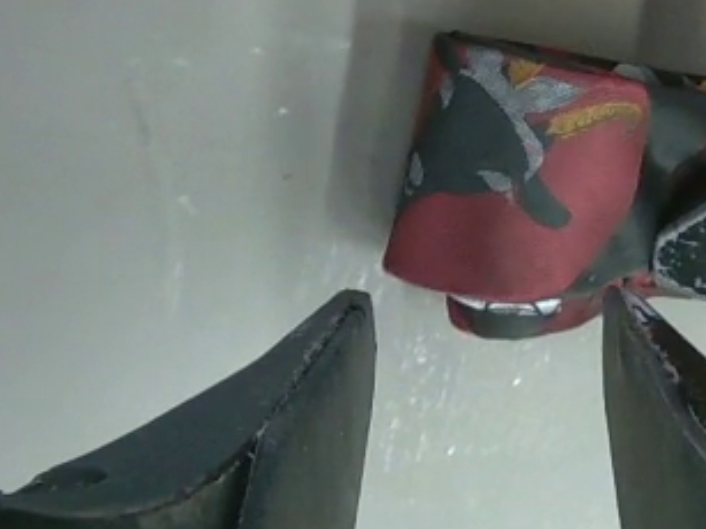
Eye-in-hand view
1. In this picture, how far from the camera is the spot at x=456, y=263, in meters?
0.171 m
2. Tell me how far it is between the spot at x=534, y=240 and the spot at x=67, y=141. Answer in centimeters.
9.1 cm
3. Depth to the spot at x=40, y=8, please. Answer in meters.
0.170 m
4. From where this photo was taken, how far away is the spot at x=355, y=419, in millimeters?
134 mm
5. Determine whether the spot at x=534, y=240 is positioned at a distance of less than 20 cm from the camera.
Yes
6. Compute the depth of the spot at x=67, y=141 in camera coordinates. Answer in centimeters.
17.8 cm
